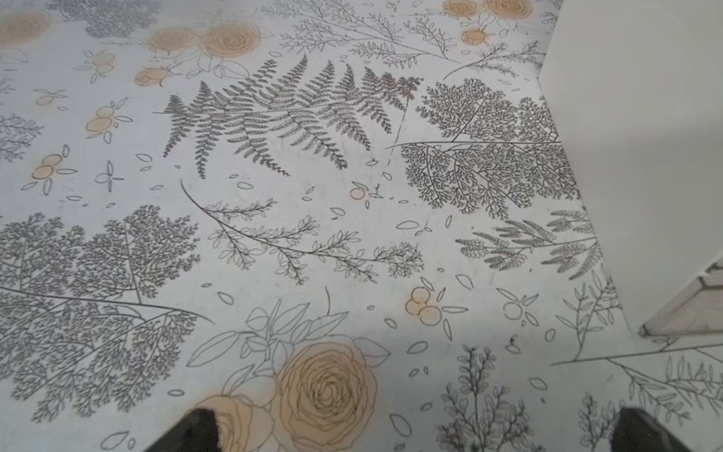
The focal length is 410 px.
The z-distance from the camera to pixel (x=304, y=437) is 15.9 centimetres.
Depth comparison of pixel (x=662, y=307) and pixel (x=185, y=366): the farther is pixel (x=185, y=366).
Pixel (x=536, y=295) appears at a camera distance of 18.1 centimetres.
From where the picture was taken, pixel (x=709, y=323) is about 15.4 centimetres away.
